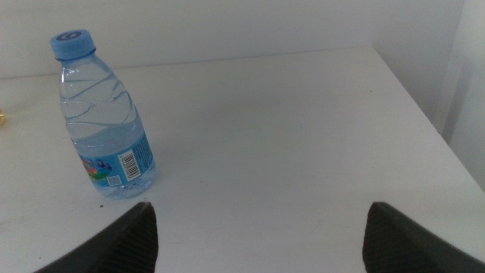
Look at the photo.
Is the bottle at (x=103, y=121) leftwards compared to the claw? yes
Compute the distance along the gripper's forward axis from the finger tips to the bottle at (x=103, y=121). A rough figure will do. 19 cm
